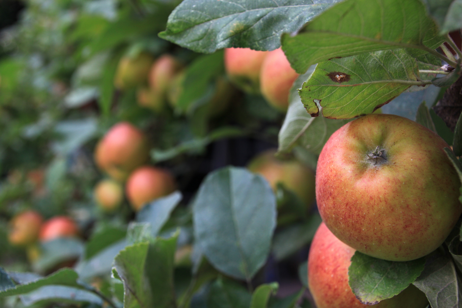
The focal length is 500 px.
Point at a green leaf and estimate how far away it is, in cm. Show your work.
Pixel: (358, 83)
Endpoints: (302, 100), (417, 66)
Span in pixels = sqrt((417 - 302)**2 + (100 - 66)**2) = 120 px
Actual span ~ 6.3 cm
Distance = focal length * actual span / span in pixels = 500 * 6.3 / 120 = 26.2 cm
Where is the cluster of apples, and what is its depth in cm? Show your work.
Pixel: (129, 169)
Endpoints: (112, 126), (142, 207)
Span in pixels = sqrt((142 - 112)**2 + (207 - 126)**2) = 86 px
Actual span ~ 10.2 cm
Distance = focal length * actual span / span in pixels = 500 * 10.2 / 86 = 59.3 cm
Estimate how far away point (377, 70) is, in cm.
26.3
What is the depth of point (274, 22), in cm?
27.9
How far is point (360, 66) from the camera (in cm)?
26.2
